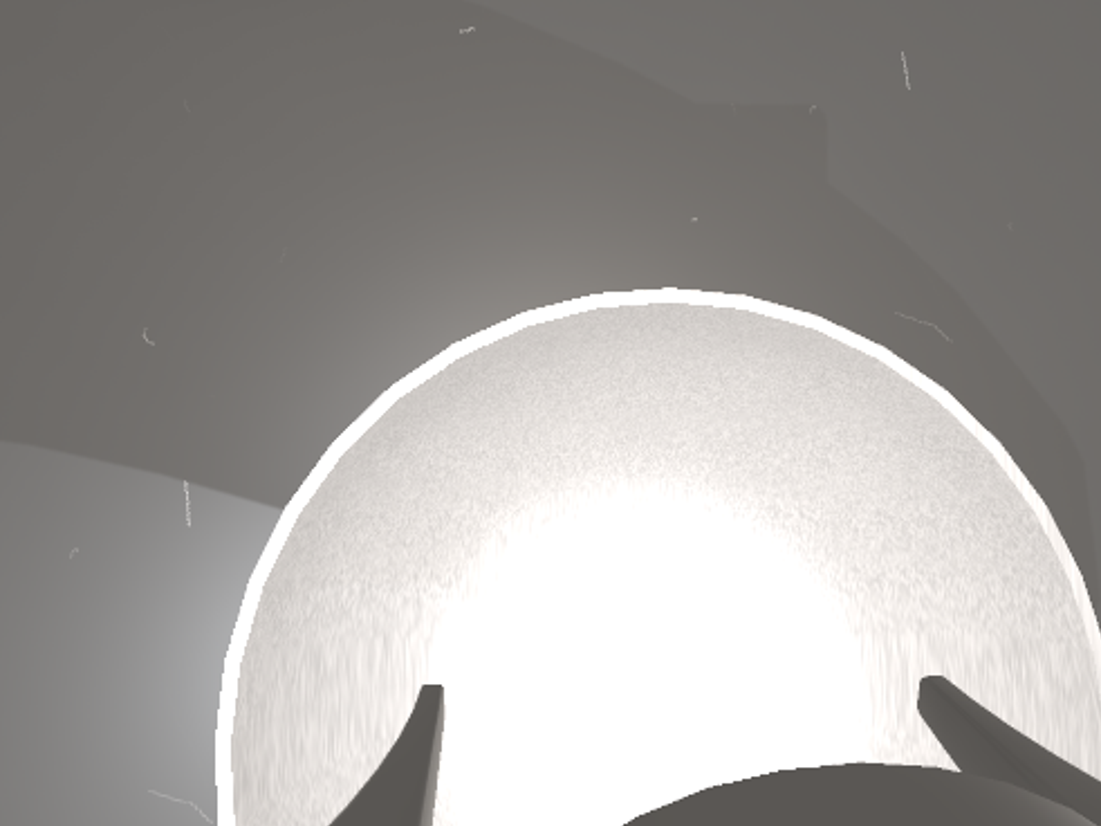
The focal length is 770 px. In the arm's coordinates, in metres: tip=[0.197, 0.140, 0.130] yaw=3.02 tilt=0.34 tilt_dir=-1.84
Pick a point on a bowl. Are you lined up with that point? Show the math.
Bowl: at (640, 589)
Where the gripper would land: (604, 617)
Offset right in the picture ≈ 0.010 m
Offset up in the picture ≈ 0.007 m
Picture right, in the arm's axes = (cos(yaw), sin(yaw)) = (cos(3.02), sin(3.02)) = (-0.993, 0.121)
Picture up, in the arm's axes = (-sin(yaw), cos(yaw)) = (-0.121, -0.993)
Move = offset right × picture right + offset up × picture up = 0.010 × (-0.993, 0.121) + 0.007 × (-0.121, -0.993) = (-0.011, -0.006) m
Target = tip + move = (0.197, 0.140) + (-0.011, -0.006) = (0.186, 0.134) m
Length of the move = √((-0.011)² + (-0.006)²) = 0.013 m
Lined up (within 0.02 m)? 0.013 < 0.02, so yes
